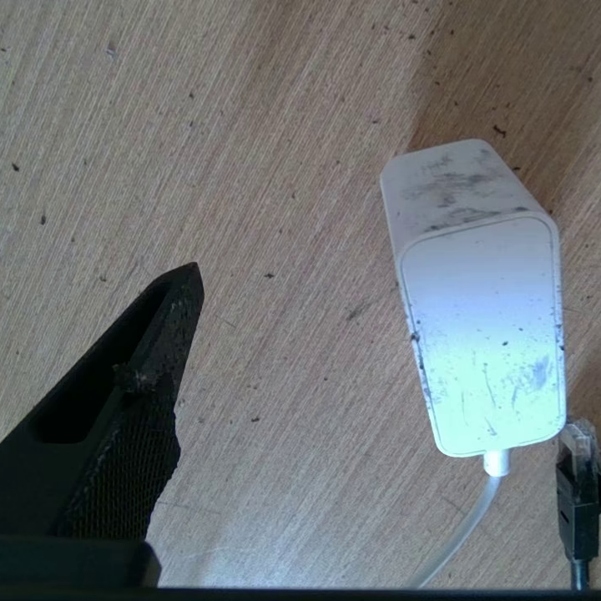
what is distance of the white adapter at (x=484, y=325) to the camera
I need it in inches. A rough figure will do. 4 inches
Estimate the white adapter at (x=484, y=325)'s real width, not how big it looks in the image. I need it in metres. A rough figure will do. 0.03 metres
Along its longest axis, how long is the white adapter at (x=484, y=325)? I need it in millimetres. 67 millimetres
